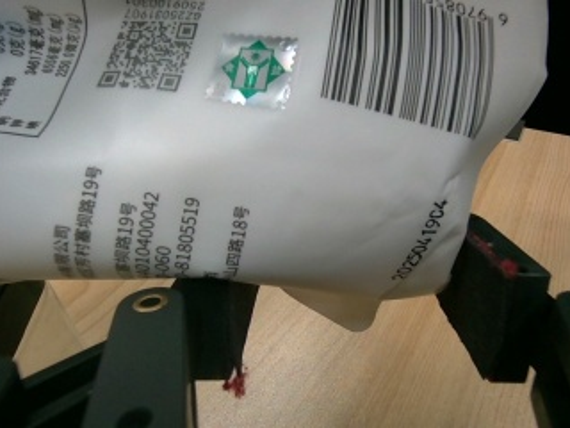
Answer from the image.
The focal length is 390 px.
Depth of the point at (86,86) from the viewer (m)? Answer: 0.060 m
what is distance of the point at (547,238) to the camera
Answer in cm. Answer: 22.4 cm
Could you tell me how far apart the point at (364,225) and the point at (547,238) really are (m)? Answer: 0.220 m
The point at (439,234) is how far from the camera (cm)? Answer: 6.4 cm
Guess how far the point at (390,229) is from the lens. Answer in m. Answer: 0.062 m
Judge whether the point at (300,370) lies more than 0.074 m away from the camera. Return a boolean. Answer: true
